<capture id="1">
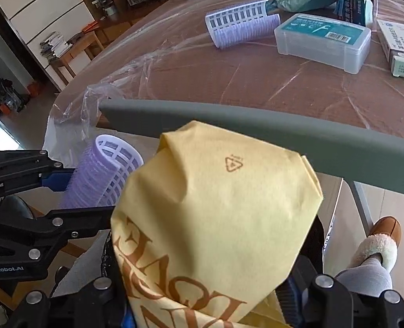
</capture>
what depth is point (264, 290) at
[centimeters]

~6.7 cm.

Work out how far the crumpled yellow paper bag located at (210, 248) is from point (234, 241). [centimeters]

~0.7 cm.

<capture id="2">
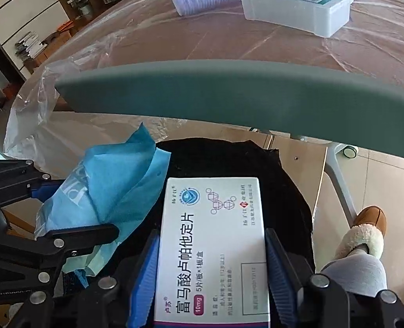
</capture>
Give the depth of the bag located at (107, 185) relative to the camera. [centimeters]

~14.7 cm.

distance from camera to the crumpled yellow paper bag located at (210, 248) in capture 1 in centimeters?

~6.6 cm.

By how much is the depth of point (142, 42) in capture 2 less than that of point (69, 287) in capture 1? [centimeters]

5.9 cm.

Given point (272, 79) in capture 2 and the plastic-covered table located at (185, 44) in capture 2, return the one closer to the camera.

Point (272, 79) in capture 2.

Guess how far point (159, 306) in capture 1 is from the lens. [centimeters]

~6.5 cm.

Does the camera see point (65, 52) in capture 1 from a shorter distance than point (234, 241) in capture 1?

No.

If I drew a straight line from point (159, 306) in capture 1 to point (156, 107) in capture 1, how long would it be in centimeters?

~14.3 cm.

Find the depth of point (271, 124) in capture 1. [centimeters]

~13.3 cm.

